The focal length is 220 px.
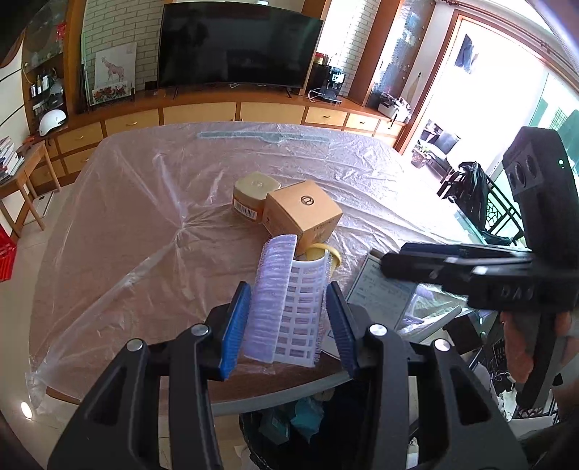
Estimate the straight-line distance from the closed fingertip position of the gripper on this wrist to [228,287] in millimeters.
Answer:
76

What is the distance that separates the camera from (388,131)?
7.109 ft

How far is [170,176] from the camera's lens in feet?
0.86

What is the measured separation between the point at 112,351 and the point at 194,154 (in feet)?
0.94

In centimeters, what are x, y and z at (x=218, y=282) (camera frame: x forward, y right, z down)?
(18.8, -6.1, 3.9)

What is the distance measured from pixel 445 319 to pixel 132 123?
5.931 ft

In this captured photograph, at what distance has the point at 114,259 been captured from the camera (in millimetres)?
170

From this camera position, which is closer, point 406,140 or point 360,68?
point 360,68

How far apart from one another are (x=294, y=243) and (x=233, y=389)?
11.8cm

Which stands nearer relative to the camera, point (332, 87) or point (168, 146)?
point (168, 146)

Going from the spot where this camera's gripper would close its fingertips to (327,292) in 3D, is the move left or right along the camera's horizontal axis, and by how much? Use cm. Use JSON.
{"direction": "right", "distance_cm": 2.1}

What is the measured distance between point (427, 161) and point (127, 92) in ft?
11.20

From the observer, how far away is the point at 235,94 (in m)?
1.39

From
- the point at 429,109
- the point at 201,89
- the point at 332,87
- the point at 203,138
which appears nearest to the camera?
the point at 203,138

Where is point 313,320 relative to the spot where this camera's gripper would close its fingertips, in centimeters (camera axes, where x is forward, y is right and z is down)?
(-2.4, 1.4, 0.7)

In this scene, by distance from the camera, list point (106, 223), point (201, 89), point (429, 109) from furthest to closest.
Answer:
point (429, 109) > point (201, 89) > point (106, 223)

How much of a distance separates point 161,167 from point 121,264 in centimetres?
16.0

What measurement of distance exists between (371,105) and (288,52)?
4.026 ft

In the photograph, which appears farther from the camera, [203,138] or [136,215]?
[203,138]

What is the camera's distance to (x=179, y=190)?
0.25 m

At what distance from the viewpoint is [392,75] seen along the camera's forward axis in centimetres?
185.1

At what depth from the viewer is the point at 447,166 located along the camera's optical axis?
2.30m

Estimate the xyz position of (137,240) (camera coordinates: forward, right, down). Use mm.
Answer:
(191, -153, 3)

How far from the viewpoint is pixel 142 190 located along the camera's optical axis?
0.23 m

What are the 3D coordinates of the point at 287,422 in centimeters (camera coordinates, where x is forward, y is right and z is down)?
(29.4, 0.1, 32.9)

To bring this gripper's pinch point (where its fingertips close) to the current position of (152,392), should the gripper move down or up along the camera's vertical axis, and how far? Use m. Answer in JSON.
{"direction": "down", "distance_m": 0.021}

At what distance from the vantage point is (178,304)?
165 millimetres
